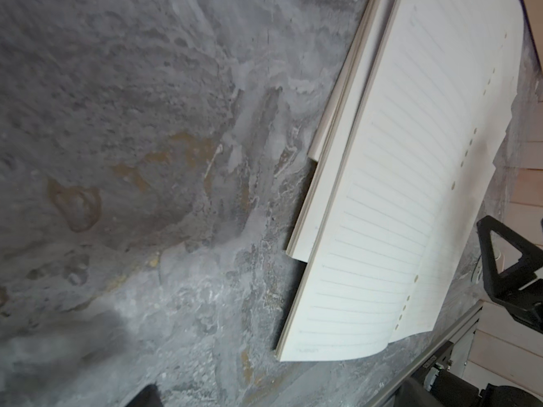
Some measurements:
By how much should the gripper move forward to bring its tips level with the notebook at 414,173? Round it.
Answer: Approximately 14 centimeters.
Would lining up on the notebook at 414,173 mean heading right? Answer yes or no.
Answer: Yes.
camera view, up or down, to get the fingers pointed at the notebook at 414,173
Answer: Up.
